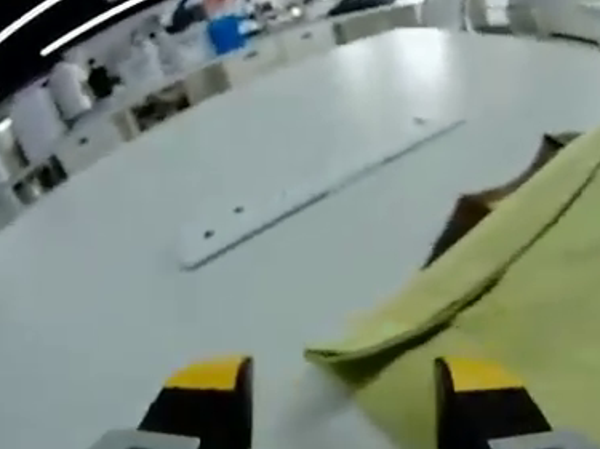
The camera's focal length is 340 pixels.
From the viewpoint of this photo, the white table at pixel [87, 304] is 25.0cm away.
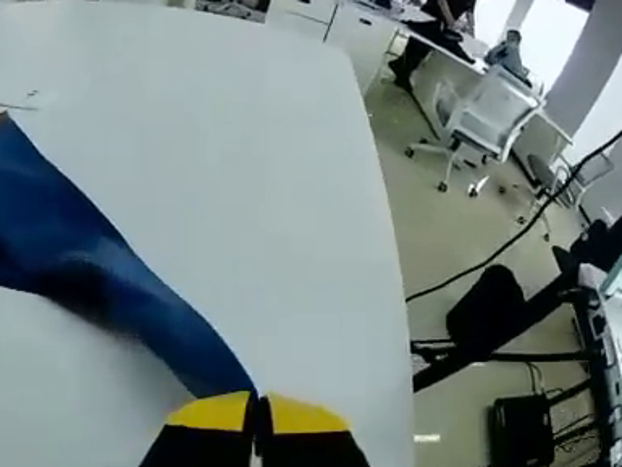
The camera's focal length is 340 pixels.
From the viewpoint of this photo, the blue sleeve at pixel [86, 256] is 20.5cm away.
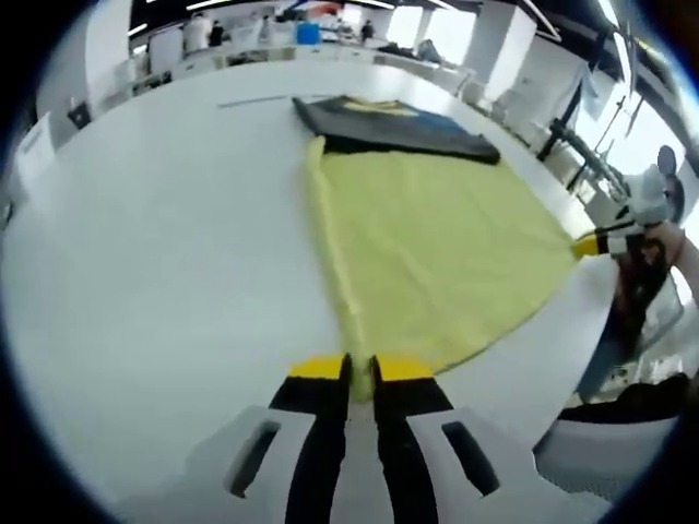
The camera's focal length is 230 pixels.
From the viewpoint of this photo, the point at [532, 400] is 11.0cm away.
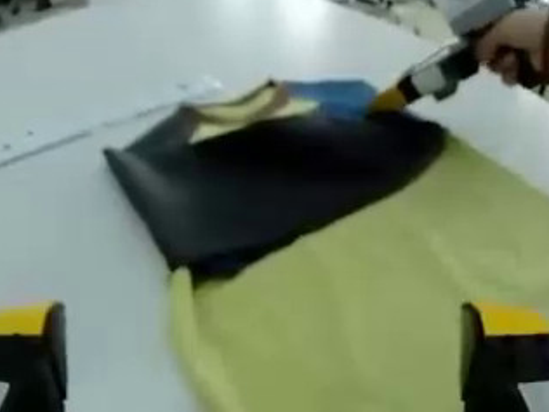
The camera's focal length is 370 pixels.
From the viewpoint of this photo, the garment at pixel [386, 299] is 23.0cm away.
